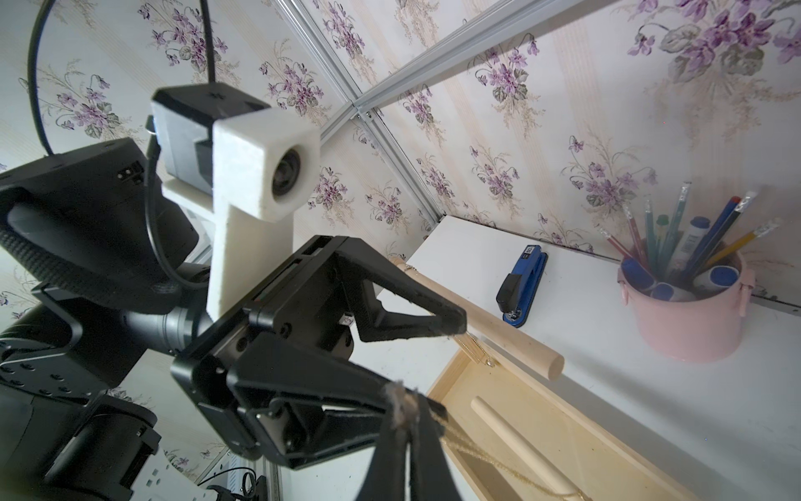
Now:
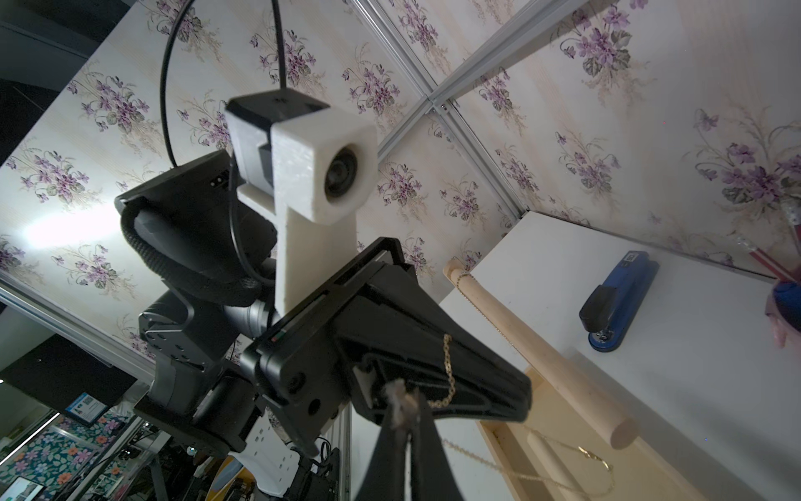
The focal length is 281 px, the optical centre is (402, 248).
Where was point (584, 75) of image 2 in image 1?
[493, 101]
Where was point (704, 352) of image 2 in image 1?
[581, 317]
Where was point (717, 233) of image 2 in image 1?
[583, 229]
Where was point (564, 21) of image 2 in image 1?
[480, 54]
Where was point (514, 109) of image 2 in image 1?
[435, 123]
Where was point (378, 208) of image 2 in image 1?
[302, 212]
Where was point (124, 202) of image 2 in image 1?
moved
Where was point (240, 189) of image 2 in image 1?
moved
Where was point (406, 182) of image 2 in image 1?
[331, 185]
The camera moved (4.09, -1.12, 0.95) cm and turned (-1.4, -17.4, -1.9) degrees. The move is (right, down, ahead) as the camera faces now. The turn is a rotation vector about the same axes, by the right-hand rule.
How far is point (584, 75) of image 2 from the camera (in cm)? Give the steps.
Same point in image 1: (493, 101)
Lens distortion: small, but non-square pixels can throw off triangulation
Depth by eye ≈ 37.2 cm
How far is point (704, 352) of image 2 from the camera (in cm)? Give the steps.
Same point in image 1: (581, 317)
Lens distortion: small
With the camera's turn undone = (581, 317) rotated by (1.4, 17.4, 1.9) degrees = (730, 339)
Shift in x = 730 - 704 = 26 px
Pixels from centre = 730 - 402 = 328 px
Depth = (focal length * move right - pixels from centre * move ahead) / shift = (281 * 4.09 - 328 * 0.95) / 26 = (1149.29 - 311.6) / 26 = 837.69 / 26 = 32.2 cm
